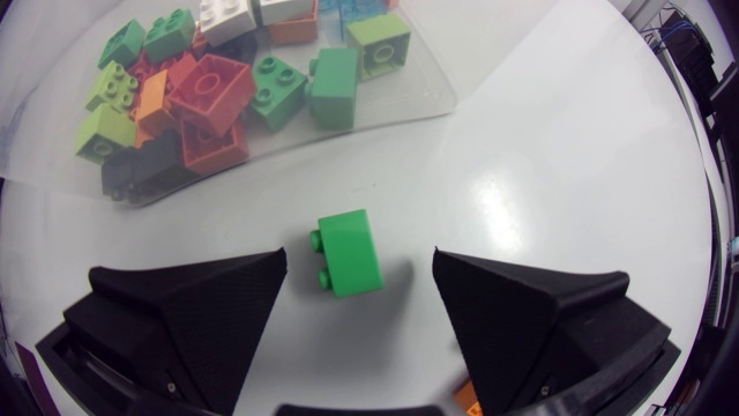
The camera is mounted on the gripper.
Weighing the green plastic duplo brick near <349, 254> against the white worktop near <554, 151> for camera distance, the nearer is the green plastic duplo brick.
